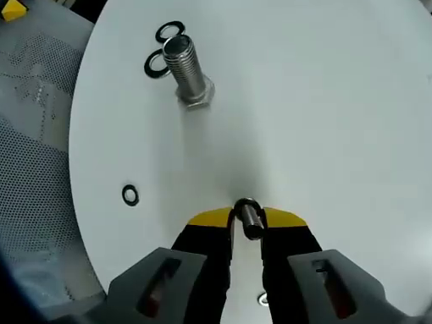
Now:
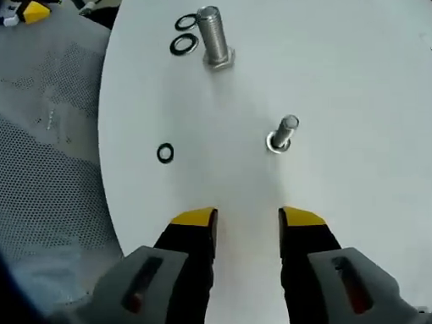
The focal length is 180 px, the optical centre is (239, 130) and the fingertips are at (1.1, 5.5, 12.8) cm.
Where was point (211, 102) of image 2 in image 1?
[180, 147]
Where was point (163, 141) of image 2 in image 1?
[127, 182]
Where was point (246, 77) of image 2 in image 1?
[226, 110]
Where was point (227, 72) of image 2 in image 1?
[202, 112]
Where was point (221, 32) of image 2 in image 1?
[196, 70]
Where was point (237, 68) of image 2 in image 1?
[215, 104]
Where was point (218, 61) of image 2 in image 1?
[192, 99]
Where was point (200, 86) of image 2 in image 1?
[170, 124]
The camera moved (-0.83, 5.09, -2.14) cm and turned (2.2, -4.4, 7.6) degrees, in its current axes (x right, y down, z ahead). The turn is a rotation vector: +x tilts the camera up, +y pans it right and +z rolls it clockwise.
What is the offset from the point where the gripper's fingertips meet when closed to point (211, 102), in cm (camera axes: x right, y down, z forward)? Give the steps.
In image 1: (180, 147)
Lens distortion: small
Without the rotation = (180, 147) rotated by (-2.2, 4.4, -7.6) degrees = (198, 160)
Parallax in y = 160 − 102 = 58 px
Pixels from centre = 160 − 130 = 30 px
Depth = (focal length × move down − pixels from centre × move ahead) ÷ parallax = (180 × 5.09 − 30 × (-2.14)) ÷ 58 = (916.2 − (-64.2)) ÷ 58 = 980.4 ÷ 58 = 16.9 cm
Right of the camera = (x − centre x) × depth ÷ focal length = (211 − 239) × 16.9 ÷ 180 = -2.6 cm
Down from the camera = (y − centre y) × depth ÷ focal length = (102 − 130) × 16.9 ÷ 180 = -2.6 cm
From the fingertips = (right, down, depth) − fingertips = (-2.6, -2.6, 16.9) − (1.1, 5.5, 12.8) = (-3.7, -8.1, 4.1) cm
Between the fingers? no
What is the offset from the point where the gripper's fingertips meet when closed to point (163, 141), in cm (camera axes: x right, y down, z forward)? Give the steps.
In image 1: (127, 182)
Lens distortion: too large to triangulate
Depth by eye ≈ 15.9 cm
Right of the camera ≈ -7.3 cm
Down from the camera ≈ 1.1 cm
From the fingertips = (right, down, depth) − fingertips = (-7.3, 1.1, 15.9) − (1.1, 5.5, 12.8) = (-8.4, -4.4, 3.1) cm
Between the fingers? no
